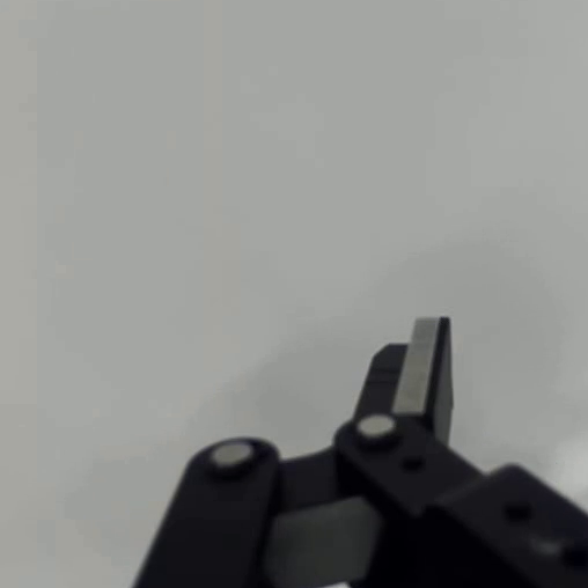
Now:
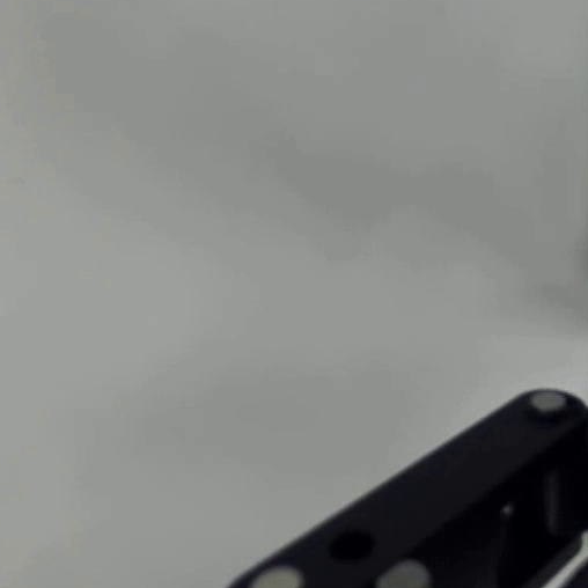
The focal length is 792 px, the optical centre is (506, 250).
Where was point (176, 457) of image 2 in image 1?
[425, 290]
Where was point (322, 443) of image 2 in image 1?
[506, 305]
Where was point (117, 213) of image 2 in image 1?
[456, 151]
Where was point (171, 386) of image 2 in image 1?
[441, 249]
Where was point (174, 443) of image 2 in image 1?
[427, 281]
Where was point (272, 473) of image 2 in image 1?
[472, 314]
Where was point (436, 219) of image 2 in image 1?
out of view
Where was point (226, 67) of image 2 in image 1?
[542, 98]
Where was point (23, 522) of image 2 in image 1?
[325, 302]
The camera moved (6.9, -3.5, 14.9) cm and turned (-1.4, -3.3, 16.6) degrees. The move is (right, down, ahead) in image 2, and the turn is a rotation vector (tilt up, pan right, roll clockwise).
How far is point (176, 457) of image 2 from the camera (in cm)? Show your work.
Same point in image 1: (425, 290)
Lens distortion: small
Corrected for the turn = (425, 290) rotated by (1.4, 3.3, -16.6) degrees = (482, 286)
Shift in x = 482 − 176 = 306 px
Pixels from centre = 482 − 506 = -24 px
Depth = (focal length × move right − pixels from centre × move ahead) ÷ shift = (792 × 6.9 − (-24) × 14.9) ÷ 306 = (5464.8 − (-357.6)) ÷ 306 = 5822.4 ÷ 306 = 19.0 cm
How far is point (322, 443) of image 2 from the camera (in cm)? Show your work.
Same point in image 1: (506, 305)
Lens distortion: small
Corrected for the turn = (506, 305) rotated by (1.4, 3.3, -16.6) degrees = (564, 277)
Shift in x = 564 − 322 = 242 px
Pixels from centre = 564 − 506 = 58 px
Depth = (focal length × move right − pixels from centre × move ahead) ÷ shift = (792 × 6.9 − 58 × 14.9) ÷ 242 = (5464.8 − 864.2) ÷ 242 = 4600.6 ÷ 242 = 19.0 cm
